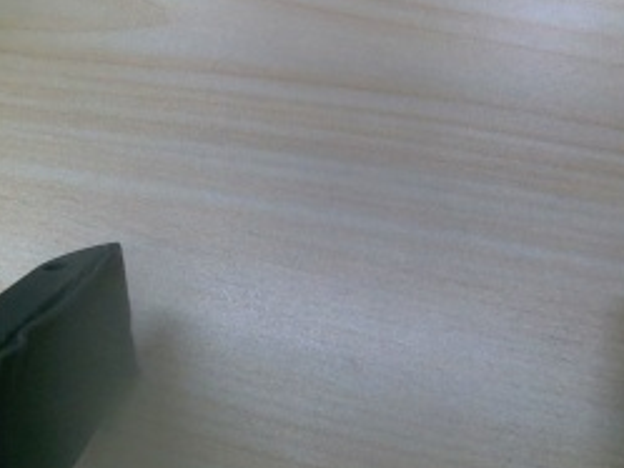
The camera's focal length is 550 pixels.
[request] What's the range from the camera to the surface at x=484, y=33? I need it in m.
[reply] 0.130 meters
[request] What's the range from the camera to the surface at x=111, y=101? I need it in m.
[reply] 0.126 meters
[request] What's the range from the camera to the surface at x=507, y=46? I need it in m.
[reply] 0.127 meters
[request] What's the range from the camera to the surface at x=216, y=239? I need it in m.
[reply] 0.109 meters
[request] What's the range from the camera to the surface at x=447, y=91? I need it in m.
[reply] 0.122 meters
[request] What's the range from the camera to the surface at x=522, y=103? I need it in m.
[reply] 0.120 meters
